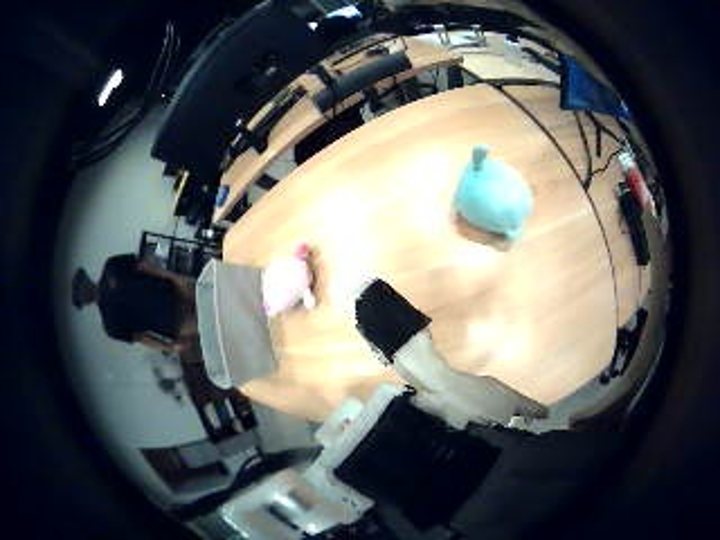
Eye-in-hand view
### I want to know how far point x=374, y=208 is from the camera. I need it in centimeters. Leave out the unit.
34.1

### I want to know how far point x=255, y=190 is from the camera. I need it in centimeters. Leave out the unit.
220.1

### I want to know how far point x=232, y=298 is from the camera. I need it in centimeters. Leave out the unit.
38.2

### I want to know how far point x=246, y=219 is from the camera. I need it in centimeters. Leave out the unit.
61.6

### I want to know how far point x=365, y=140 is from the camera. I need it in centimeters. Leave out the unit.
37.6

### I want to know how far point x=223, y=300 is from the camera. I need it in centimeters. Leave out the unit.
35.8

